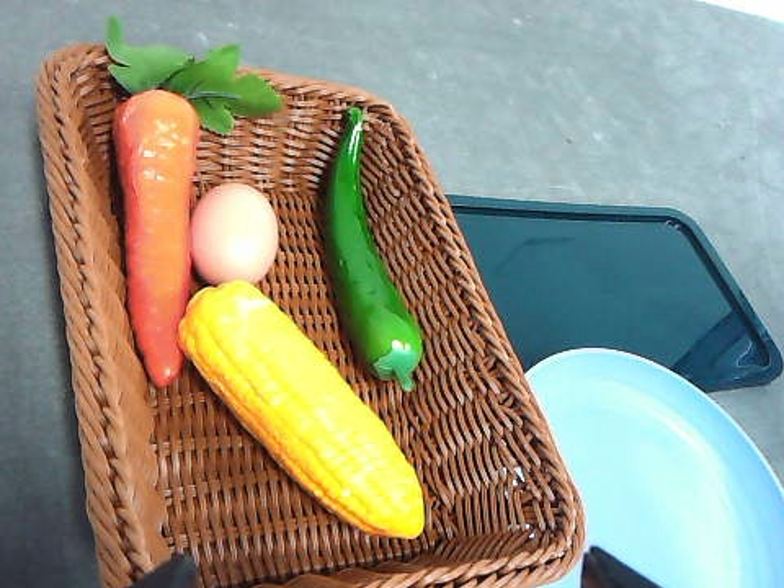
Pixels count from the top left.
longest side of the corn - 5.5 inches
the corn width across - 1.7 inches
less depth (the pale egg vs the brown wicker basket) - The brown wicker basket
